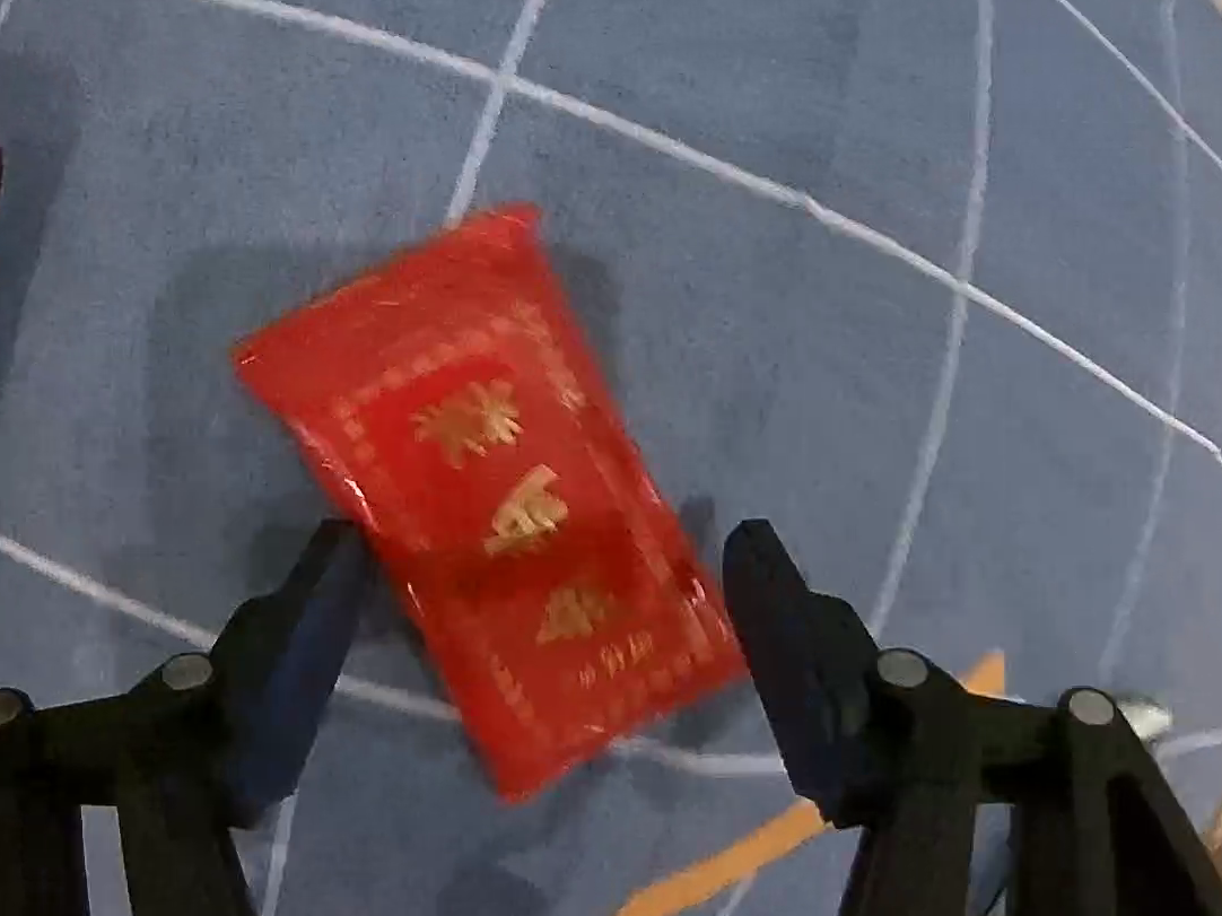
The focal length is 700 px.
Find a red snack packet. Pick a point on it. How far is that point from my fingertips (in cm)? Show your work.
Where the fingertips would meet: at (547, 536), depth ≈ 13.1 cm
Red snack packet: at (442, 394), depth ≈ 12.0 cm
Ahead = object depth - fingertip depth = 12.0 - 13.1 = -1.1 cm
Right of the fingertips ≈ -1.8 cm
Down from the fingertips ≈ -2.8 cm
Total distance = √(ahead² + right² + down²) = √((-1.1)² + (-1.8)² + (-2.8)²) = 3.5 cm
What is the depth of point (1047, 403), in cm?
16.2
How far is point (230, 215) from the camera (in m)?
0.125
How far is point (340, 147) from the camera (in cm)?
12.9
